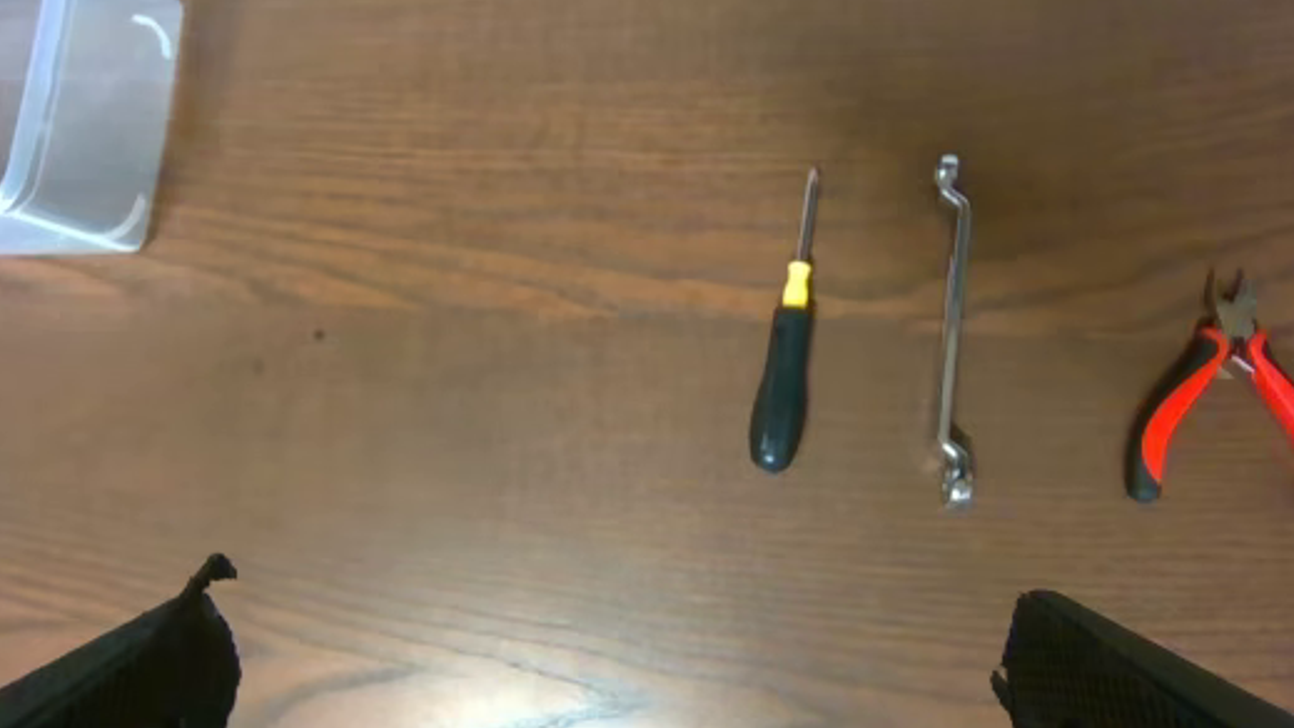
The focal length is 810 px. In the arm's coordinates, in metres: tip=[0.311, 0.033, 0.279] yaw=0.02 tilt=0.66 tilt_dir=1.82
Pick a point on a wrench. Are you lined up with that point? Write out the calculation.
Wrench: at (958, 464)
Going straight down, the gripper lands at: (722, 573)
Offset right in the image ≈ 0.105 m
Offset up in the image ≈ 0.048 m
Image right, in the arm's axes = (cos(yaw), sin(yaw)) = (cos(0.02), sin(0.02)) = (1.000, 0.020)
Image up, in the arm's axes = (-sin(yaw), cos(yaw)) = (-0.020, 1.000)
Move = offset right × image right + offset up × image up = 0.105 × (1.000, 0.020) + 0.048 × (-0.020, 1.000) = (0.104, 0.050) m
New position = tip + move = (0.311, 0.033) + (0.104, 0.050) = (0.415, 0.083) m
Distance to move = √(0.104² + 0.050²) = 0.115 m
Lined up (within 0.02 m)? 0.115 ≥ 0.02, so no
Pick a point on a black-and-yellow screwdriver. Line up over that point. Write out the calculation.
Black-and-yellow screwdriver: at (781, 392)
Going straight down, the gripper lands at: (722, 573)
Offset right in the image ≈ 0.030 m
Offset up in the image ≈ 0.080 m
Image right, in the arm's axes = (cos(yaw), sin(yaw)) = (cos(0.02), sin(0.02)) = (1.000, 0.020)
Image up, in the arm's axes = (-sin(yaw), cos(yaw)) = (-0.020, 1.000)
Move = offset right × image right + offset up × image up = 0.030 × (1.000, 0.020) + 0.080 × (-0.020, 1.000) = (0.028, 0.081) m
New position = tip + move = (0.311, 0.033) + (0.028, 0.081) = (0.339, 0.114) m
Distance to move = √(0.028² + 0.081²) = 0.086 m
Lined up already (within 0.02 m)? 0.086 ≥ 0.02, so no
